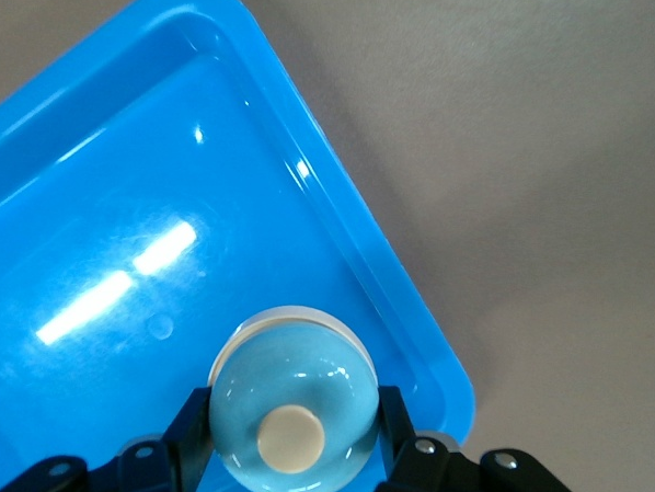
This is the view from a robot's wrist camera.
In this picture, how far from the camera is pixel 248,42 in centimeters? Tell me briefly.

Around 19 centimetres.

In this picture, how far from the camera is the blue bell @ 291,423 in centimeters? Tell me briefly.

Around 12 centimetres.

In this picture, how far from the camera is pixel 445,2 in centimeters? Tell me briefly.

Around 21 centimetres.

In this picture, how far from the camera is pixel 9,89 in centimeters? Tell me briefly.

Around 23 centimetres.

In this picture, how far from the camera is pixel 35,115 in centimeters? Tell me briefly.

Around 20 centimetres.

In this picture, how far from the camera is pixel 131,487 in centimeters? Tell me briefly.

Around 9 centimetres.

